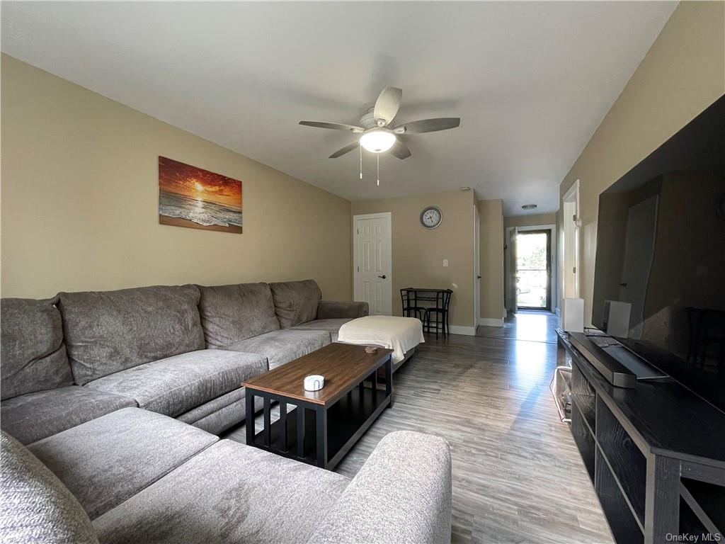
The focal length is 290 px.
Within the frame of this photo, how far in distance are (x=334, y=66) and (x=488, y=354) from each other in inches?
134

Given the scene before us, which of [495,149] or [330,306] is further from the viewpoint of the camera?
[330,306]

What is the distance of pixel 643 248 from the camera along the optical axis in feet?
4.24

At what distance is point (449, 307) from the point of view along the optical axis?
15.9ft

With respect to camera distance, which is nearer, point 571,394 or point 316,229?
point 571,394

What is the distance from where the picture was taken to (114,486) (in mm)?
833

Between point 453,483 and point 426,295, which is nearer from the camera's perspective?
point 453,483

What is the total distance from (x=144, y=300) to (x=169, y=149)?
140 centimetres

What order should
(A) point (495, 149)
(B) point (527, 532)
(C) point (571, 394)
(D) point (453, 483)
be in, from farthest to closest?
(A) point (495, 149) → (C) point (571, 394) → (D) point (453, 483) → (B) point (527, 532)

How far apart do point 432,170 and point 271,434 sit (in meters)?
3.39

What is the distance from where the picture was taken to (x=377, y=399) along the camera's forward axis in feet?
7.00

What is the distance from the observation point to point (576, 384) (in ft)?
5.85

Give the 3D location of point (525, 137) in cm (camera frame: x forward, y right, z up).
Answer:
(274, 156, 129)

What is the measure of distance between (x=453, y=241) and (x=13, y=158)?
473cm

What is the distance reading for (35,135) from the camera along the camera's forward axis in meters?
1.79

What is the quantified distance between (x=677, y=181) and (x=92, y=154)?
332 cm

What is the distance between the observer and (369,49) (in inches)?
65.5

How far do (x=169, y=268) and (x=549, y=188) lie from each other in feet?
17.2

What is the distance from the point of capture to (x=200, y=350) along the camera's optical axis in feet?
7.23

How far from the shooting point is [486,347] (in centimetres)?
388

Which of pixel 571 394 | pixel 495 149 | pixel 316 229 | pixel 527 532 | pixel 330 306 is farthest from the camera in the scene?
pixel 316 229

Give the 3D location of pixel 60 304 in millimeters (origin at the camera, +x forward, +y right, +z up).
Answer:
(1662, -1757, -187)

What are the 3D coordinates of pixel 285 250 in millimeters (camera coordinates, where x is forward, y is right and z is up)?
(3879, -1043, 293)
